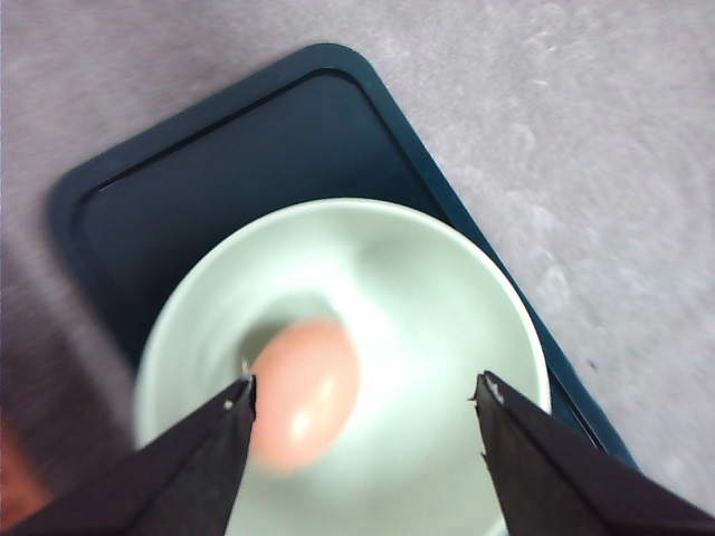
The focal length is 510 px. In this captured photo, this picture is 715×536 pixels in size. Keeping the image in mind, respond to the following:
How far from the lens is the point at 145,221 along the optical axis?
0.755ft

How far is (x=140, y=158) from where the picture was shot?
0.760 feet

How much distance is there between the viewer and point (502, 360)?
0.641 ft

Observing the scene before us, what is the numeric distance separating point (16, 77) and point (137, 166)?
0.07 meters

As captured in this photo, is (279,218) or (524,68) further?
(524,68)

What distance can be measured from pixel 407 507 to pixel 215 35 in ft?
0.77

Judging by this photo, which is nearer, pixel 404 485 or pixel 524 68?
pixel 404 485

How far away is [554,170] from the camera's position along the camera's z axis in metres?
0.26

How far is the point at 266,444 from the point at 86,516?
0.422ft

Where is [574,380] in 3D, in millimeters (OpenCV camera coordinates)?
(95, 53, 239)

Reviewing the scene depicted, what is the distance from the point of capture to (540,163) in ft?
0.86

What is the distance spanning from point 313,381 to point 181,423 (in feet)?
0.34

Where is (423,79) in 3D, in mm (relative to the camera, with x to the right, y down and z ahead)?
(27, -96, 261)

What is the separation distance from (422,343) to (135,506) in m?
0.16

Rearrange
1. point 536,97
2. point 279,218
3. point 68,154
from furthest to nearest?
point 536,97 > point 68,154 > point 279,218

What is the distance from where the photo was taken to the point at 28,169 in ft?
0.76

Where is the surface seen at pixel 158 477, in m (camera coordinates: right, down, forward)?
(-0.034, 0.034, 0.082)

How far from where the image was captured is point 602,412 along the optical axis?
238 mm

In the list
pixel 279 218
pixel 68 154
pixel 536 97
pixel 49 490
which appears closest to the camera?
pixel 279 218

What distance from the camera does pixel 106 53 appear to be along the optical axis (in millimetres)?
245

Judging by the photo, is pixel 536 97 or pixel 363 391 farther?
pixel 536 97

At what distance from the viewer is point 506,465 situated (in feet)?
0.35

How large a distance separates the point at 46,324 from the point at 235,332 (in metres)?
0.09
